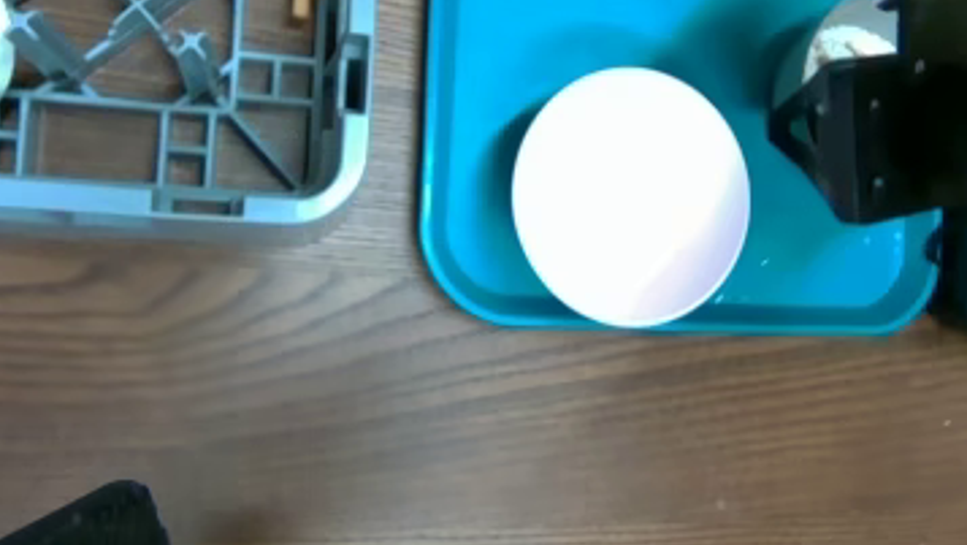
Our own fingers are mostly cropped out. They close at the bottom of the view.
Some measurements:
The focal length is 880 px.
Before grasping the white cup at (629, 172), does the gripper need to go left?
no
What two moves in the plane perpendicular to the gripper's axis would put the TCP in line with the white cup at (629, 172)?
right by 2.0 cm and down by 9.9 cm
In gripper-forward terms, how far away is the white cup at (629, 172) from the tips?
33.1 cm
